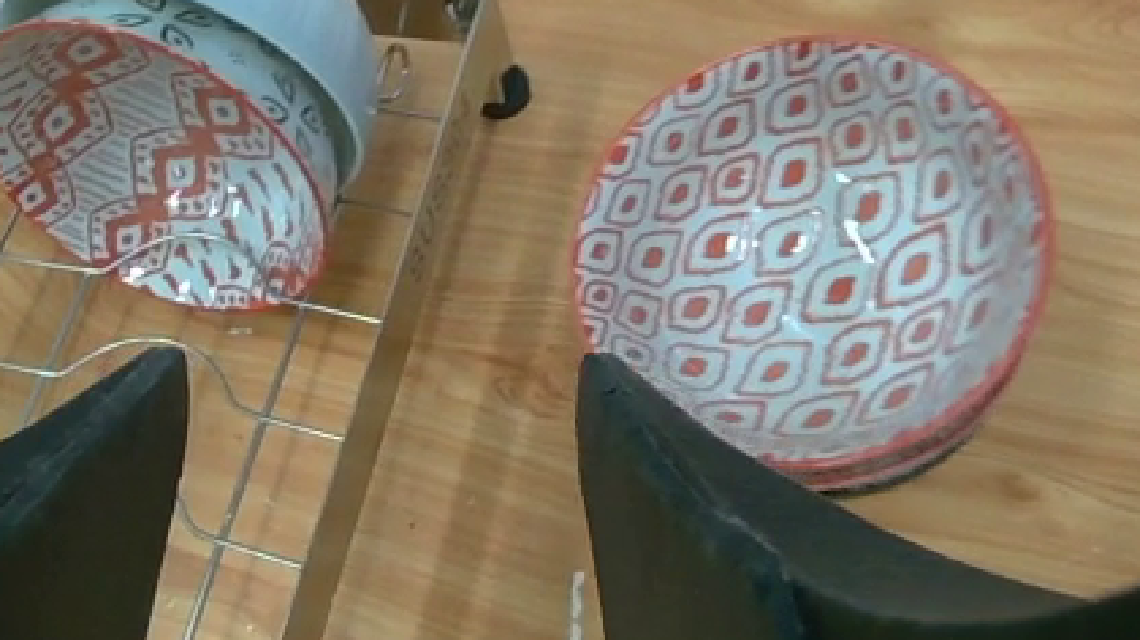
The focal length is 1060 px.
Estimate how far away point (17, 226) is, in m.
0.437
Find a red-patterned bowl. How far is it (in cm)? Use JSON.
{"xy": [815, 253], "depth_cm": 31.0}
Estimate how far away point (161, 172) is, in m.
0.367
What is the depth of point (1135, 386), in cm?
31.6
